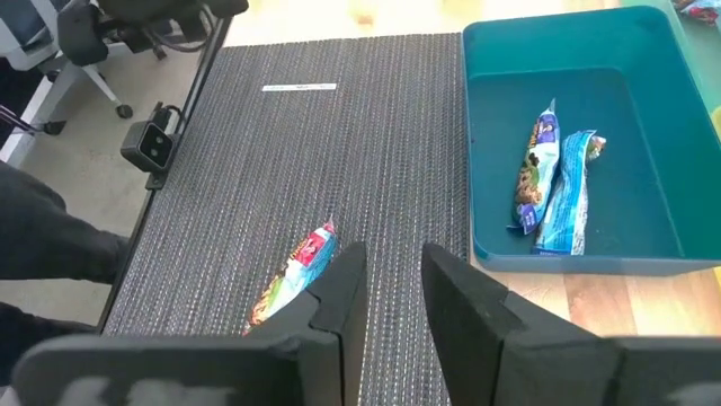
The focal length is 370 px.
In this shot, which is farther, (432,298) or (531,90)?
(531,90)

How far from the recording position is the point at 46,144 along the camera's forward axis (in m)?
1.775

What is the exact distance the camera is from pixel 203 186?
431mm

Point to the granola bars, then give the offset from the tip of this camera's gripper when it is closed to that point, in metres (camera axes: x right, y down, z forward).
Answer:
(560,185), offset (0.168, -0.032, 0.215)

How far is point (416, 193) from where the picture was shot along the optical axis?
0.377m

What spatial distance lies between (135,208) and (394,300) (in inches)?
59.15

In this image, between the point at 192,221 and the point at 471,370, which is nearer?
the point at 471,370

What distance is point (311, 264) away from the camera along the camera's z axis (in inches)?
13.14

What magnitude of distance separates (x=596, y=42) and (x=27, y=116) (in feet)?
7.933

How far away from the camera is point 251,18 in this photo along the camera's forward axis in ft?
1.846

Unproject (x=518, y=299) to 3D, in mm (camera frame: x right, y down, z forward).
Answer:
(31, 19, 70)

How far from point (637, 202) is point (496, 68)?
201 millimetres

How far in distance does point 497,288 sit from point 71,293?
1.717m

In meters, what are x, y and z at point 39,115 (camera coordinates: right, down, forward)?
(-1.633, -0.434, 1.847)

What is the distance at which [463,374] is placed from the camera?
0.248 ft

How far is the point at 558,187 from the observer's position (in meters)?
0.324

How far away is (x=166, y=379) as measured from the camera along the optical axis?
34mm

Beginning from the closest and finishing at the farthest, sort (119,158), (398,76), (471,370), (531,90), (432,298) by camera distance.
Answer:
(471,370), (432,298), (531,90), (398,76), (119,158)
